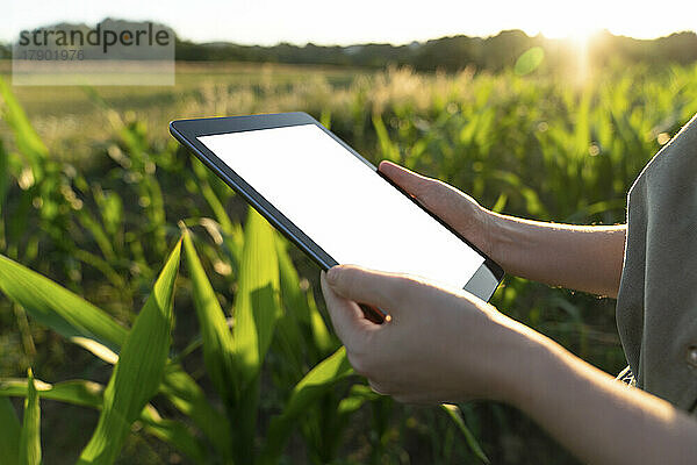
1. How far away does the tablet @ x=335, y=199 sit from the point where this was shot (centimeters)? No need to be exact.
65 centimeters.
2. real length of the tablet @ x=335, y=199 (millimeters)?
260 millimeters.
